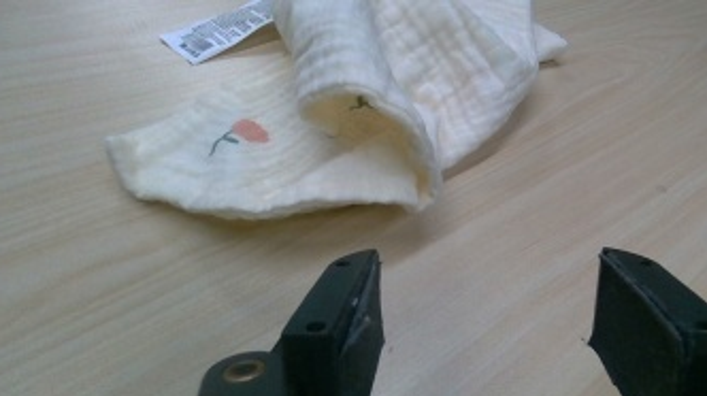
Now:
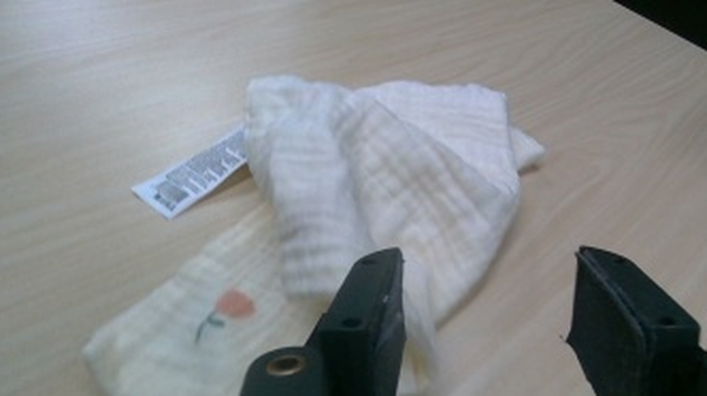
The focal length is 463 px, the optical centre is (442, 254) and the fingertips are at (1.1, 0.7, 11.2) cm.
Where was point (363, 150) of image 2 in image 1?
[383, 2]
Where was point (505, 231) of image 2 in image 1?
[520, 97]
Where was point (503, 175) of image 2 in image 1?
[522, 49]
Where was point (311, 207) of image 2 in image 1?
[327, 17]
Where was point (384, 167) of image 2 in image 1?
[403, 18]
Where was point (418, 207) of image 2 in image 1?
[434, 65]
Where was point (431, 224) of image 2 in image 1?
[445, 83]
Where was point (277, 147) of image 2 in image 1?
out of view
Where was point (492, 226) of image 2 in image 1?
[507, 87]
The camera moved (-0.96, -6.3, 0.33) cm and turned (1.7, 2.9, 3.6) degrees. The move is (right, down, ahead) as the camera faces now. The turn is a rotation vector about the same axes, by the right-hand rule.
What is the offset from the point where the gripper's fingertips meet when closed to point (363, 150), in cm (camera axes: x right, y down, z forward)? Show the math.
Match in image 1: (383, 2)
Lens distortion: small
With the camera's turn undone = (383, 2) rotated by (-1.7, -2.9, -3.6) degrees = (345, 22)
Parallax in y = 22 - 150 = -128 px
Pixels from centre = 22 - 254 = -232 px
Depth = (focal length * move down - pixels from centre * move ahead) / parallax = (463 * (-6.3) - (-232) * 0.33) / (-128) = (-2916.9 - (-76.56)) / (-128) = -2840.34 / (-128) = 22.2 cm
Right of the camera = (x - centre x) * depth / focal length = (363 - 442) * 22.2 / 463 = -3.8 cm
Down from the camera = (y - centre y) * depth / focal length = (150 - 254) * 22.2 / 463 = -5.0 cm
Offset = (right, down, depth) - fingertips = (-3.8, -5.0, 22.2) - (1.1, 0.7, 11.2) = (-4.9, -5.7, 11.0) cm
Would the fingertips close on that exact spot? no
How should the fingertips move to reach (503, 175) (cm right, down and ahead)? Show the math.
Match in image 1: (522, 49)
Lens distortion: small
With the camera's turn undone = (522, 49) rotated by (-1.7, -2.9, -3.6) degrees = (485, 63)
Parallax in y = 63 - 175 = -112 px
Pixels from centre = 63 - 254 = -191 px
Depth = (focal length * move down - pixels from centre * move ahead) / parallax = (463 * (-6.3) - (-191) * 0.33) / (-112) = (-2916.9 - (-63.03)) / (-112) = -2853.87 / (-112) = 25.5 cm
Right of the camera = (x - centre x) * depth / focal length = (503 - 442) * 25.5 / 463 = 3.4 cm
Down from the camera = (y - centre y) * depth / focal length = (175 - 254) * 25.5 / 463 = -4.4 cm
Offset = (right, down, depth) - fingertips = (3.4, -4.4, 25.5) - (1.1, 0.7, 11.2) = (2.3, -5.1, 14.3) cm
Would the fingertips close on that exact spot? no
